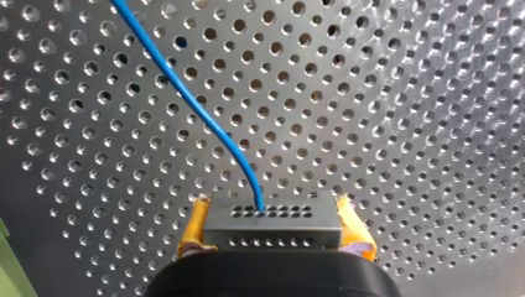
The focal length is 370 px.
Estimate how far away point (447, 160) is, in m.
0.303
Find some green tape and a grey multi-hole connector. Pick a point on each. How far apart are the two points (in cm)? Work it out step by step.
Green tape: pixel (15, 285), depth ~ 30.2 cm
Grey multi-hole connector: pixel (297, 224), depth ~ 10.9 cm
Difference across the image ~ 22.7 cm
Depth difference = 30.2 - 10.9 = 19.3 cm
Total distance = sqrt(difference across the image**2 + depth difference**2) = sqrt(22.7**2 + 19.3**2) = 29.8 cm
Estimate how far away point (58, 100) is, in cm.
25.0
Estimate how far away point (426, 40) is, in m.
0.263
